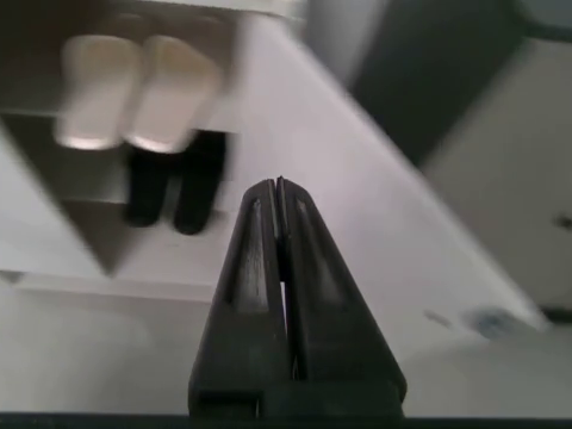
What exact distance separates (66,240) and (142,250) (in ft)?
0.646

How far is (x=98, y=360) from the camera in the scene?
803mm

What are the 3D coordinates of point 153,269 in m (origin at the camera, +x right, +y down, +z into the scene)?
(-0.294, 0.122, 0.835)

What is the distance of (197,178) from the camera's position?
0.640m

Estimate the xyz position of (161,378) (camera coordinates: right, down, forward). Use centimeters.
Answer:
(-26.6, 35.0, 80.5)

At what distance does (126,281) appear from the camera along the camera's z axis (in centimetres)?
88.0

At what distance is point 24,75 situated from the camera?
48.5 cm

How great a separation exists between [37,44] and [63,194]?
0.247 m

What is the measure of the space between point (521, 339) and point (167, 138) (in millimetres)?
995

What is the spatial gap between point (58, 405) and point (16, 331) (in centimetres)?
19.2

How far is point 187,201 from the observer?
0.661 m

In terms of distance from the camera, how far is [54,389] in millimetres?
765

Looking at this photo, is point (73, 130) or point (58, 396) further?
point (58, 396)

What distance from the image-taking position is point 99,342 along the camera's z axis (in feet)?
2.671

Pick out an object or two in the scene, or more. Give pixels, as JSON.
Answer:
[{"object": "open door", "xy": [346, 203]}]

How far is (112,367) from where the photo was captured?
801 mm

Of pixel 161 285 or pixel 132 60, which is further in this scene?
pixel 161 285
